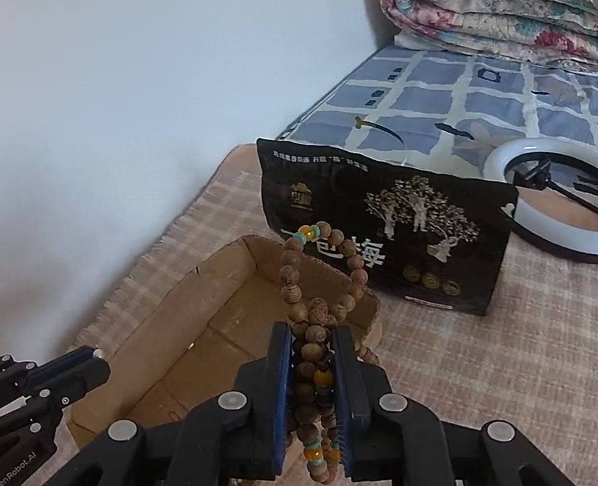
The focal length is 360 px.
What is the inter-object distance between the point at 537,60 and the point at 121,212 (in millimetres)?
1036

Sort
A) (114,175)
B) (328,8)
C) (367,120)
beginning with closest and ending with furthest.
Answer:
(114,175) → (367,120) → (328,8)

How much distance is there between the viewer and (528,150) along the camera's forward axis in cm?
44.0

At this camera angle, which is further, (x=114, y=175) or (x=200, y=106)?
(x=200, y=106)

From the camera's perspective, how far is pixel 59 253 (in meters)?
0.367

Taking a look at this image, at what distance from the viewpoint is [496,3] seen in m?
0.671

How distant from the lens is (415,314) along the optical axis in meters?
0.325

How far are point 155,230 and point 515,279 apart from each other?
471 millimetres

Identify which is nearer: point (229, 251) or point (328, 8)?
point (229, 251)

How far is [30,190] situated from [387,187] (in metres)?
0.378

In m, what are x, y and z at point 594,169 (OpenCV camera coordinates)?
(0.450, -0.111, 0.396)

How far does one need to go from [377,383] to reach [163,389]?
30.3 centimetres

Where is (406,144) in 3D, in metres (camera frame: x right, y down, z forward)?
(0.174, -0.159, 0.544)

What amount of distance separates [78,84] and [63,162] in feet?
0.308

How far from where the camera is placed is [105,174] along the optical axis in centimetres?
40.1

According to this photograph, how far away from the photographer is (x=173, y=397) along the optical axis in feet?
1.013

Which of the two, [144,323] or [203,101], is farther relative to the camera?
[203,101]

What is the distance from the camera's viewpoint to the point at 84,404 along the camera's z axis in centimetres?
25.9

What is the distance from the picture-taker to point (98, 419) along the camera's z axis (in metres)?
0.272

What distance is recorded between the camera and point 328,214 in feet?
1.086

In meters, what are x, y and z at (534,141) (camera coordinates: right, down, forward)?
(0.364, -0.157, 0.447)

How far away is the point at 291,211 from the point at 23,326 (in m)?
0.359

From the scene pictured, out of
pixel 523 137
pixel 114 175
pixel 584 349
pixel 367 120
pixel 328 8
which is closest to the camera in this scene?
pixel 584 349
